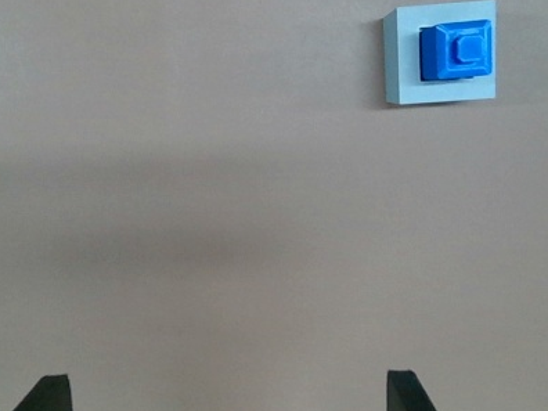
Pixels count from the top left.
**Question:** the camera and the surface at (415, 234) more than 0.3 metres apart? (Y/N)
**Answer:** Y.

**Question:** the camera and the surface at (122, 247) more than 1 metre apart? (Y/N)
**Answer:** N.

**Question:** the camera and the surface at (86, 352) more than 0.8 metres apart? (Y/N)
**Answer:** N.

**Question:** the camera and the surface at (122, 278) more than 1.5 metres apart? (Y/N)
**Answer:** N.

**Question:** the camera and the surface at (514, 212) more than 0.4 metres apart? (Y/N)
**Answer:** Y.

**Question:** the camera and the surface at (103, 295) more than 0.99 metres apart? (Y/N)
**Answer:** N.

